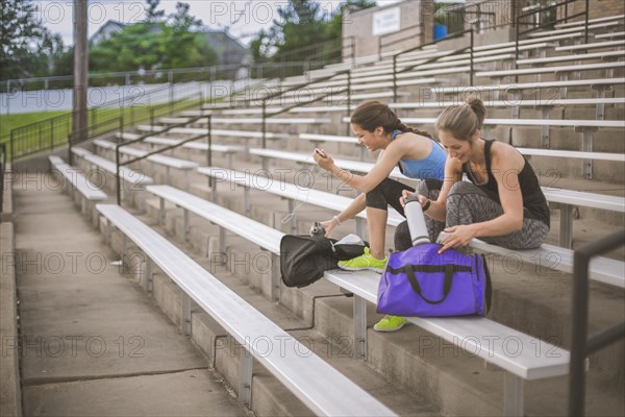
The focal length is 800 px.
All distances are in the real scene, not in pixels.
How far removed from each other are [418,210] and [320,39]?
32.9m

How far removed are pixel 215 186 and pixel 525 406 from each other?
17.1 ft

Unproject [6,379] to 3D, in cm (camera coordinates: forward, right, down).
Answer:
(326, -124, 70)

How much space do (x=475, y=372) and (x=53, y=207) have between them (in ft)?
28.1

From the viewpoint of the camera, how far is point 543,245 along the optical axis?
3.32 m

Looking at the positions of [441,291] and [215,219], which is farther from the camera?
[215,219]

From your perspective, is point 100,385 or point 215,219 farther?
point 215,219

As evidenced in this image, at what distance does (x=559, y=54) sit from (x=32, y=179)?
9.51 meters

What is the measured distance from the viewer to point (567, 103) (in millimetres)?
6113

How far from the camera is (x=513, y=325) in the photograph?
133 inches

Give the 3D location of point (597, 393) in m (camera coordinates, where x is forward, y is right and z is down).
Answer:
(2.76, 0.98, 0.64)

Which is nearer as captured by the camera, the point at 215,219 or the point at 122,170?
the point at 215,219

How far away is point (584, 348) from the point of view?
184cm

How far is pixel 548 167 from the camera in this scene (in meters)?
5.71

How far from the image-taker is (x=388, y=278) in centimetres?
293

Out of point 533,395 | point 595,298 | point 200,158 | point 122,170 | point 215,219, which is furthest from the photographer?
point 200,158

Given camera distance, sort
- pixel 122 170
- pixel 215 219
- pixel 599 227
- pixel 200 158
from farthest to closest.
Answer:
pixel 200 158 → pixel 122 170 → pixel 215 219 → pixel 599 227

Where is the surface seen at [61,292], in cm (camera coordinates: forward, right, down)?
(573, -179, 60)

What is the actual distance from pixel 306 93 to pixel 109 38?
27.4 metres

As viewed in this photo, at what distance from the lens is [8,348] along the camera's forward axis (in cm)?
366

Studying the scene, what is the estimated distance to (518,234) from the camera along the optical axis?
10.4 ft

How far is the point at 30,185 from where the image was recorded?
13.6 metres

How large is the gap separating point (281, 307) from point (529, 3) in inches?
526
